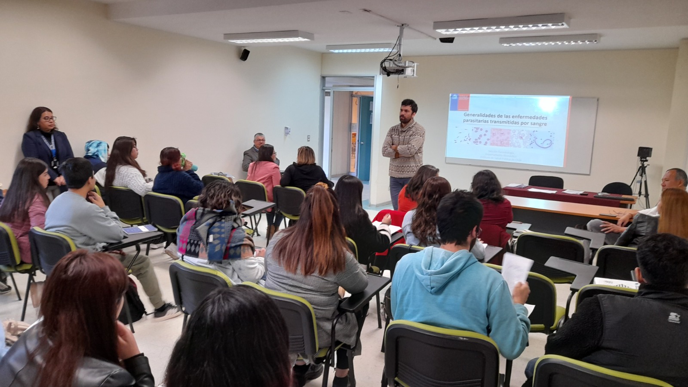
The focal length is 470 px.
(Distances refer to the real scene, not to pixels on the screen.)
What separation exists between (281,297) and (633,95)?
708 cm

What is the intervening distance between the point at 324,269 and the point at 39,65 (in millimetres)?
4531

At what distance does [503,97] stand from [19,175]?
23.3 feet

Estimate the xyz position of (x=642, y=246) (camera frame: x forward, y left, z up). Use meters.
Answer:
(1.76, -1.13, -0.20)

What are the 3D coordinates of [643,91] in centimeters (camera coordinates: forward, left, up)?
(700, -449, 153)

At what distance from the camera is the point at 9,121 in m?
4.80

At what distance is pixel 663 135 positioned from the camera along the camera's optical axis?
6992 mm

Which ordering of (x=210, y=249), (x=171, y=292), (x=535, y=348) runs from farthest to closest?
(x=171, y=292)
(x=535, y=348)
(x=210, y=249)

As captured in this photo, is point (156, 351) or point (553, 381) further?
point (156, 351)

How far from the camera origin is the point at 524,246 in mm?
3494

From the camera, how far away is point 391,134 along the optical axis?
5.64 meters

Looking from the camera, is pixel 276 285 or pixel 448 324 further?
pixel 276 285

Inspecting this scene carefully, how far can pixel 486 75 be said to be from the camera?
8.10m

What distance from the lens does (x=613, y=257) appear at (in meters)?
3.16

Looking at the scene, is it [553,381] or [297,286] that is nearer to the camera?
[553,381]

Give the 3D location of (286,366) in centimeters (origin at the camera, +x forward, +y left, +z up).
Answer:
(93, 11, -34)

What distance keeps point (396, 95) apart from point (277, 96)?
86.7 inches

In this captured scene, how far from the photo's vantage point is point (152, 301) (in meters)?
3.51

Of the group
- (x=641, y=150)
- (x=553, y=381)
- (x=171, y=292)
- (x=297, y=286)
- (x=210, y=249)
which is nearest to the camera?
(x=553, y=381)

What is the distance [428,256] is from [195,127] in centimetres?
574

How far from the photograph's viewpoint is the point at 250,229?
4.63 metres

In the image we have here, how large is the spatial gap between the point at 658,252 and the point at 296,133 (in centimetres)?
752

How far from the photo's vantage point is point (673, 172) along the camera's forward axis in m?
4.28
